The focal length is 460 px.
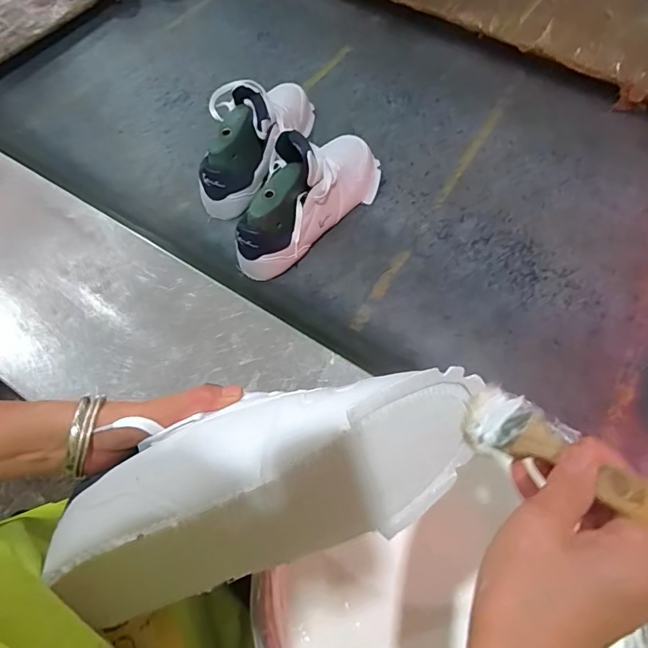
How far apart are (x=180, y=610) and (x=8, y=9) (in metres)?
1.04

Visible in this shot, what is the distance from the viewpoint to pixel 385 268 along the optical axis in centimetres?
64.5

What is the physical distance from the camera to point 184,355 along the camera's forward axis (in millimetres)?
539

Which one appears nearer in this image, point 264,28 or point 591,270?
point 591,270

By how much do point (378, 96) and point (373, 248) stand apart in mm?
348

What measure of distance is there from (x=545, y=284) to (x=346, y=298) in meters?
0.28

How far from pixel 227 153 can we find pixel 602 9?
84.4 cm

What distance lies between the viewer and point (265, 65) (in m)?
0.83

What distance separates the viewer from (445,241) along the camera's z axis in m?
0.68

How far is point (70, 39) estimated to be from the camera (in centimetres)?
81.5

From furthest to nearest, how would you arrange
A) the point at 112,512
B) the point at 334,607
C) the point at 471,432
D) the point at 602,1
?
the point at 602,1 → the point at 334,607 → the point at 471,432 → the point at 112,512

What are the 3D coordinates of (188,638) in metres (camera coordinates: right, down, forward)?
(-0.107, 0.245, 0.362)

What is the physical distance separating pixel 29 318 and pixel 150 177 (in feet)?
0.91

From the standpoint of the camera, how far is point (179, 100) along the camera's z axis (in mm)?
794

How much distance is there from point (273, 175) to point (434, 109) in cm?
40.3

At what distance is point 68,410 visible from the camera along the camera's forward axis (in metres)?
0.33

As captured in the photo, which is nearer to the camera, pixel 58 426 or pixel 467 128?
pixel 58 426

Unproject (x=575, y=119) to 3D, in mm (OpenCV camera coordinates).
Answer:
(448, -366, 817)

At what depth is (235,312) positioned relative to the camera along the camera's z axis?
0.56 meters

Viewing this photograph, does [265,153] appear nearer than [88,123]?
Yes

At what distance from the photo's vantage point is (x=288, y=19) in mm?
872

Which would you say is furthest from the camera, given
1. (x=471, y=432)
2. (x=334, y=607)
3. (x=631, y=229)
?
(x=631, y=229)

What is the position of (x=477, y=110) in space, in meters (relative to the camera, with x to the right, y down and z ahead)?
(0.278, -0.390, 0.825)
